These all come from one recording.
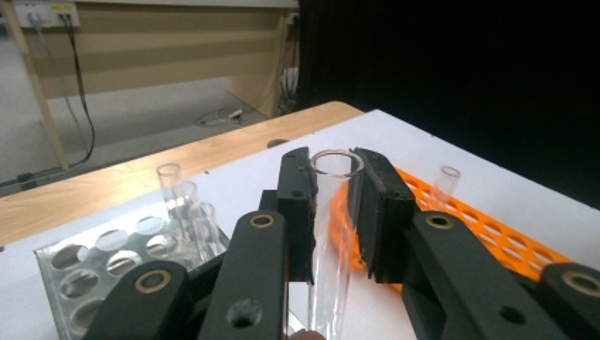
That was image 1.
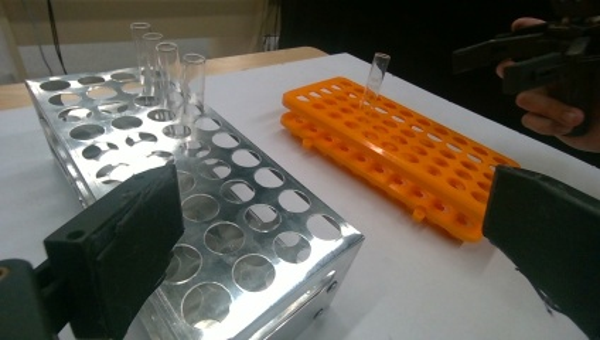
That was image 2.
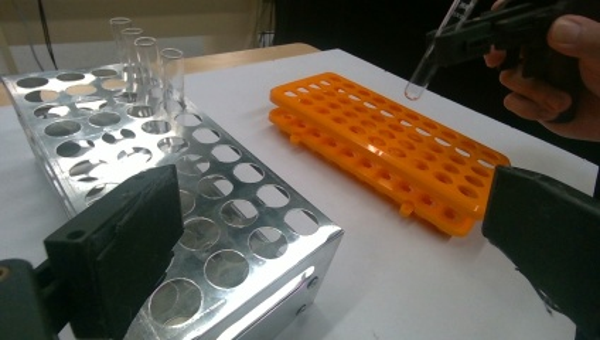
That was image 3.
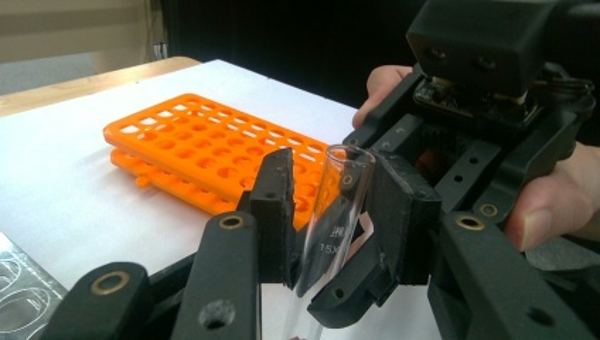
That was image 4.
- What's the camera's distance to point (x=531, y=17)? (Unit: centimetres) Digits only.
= 8.8
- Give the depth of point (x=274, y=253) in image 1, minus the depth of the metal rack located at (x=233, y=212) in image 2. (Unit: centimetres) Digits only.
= -9.9
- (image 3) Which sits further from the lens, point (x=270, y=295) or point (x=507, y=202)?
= point (x=270, y=295)
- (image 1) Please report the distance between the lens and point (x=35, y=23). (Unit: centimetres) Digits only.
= 106.5
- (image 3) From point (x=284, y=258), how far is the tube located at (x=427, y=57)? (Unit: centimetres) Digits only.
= 19.9
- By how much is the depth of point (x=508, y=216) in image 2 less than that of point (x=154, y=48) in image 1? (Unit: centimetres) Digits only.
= 127.9
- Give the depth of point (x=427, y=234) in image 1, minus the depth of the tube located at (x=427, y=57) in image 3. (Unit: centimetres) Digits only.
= -17.8
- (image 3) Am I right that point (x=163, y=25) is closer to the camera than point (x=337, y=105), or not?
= no
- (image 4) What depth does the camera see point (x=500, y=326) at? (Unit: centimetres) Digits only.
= 4.7
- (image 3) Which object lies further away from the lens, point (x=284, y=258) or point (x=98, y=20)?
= point (x=98, y=20)
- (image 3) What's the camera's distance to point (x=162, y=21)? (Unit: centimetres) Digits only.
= 147.4
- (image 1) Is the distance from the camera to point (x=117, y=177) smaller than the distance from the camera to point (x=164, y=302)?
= no
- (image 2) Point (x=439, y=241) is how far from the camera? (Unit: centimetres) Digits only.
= 27.9
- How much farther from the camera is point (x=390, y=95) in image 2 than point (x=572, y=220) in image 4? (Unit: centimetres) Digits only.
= 41.9
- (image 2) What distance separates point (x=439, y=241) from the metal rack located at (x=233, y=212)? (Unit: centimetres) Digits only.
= 20.4
